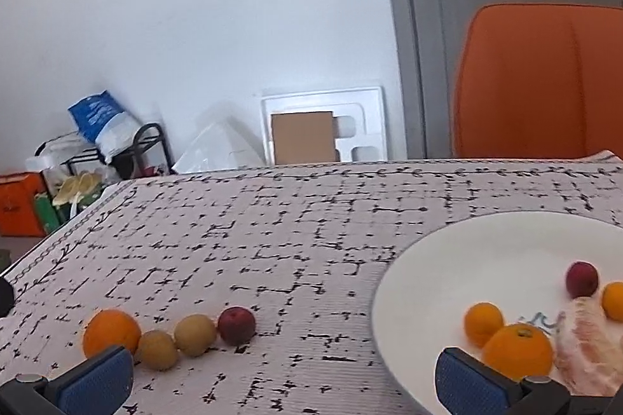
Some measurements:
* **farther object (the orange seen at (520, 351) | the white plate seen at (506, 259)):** white plate
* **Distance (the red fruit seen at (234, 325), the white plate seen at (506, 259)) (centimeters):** 19
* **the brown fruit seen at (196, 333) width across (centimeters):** 3
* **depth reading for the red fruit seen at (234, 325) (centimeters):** 30
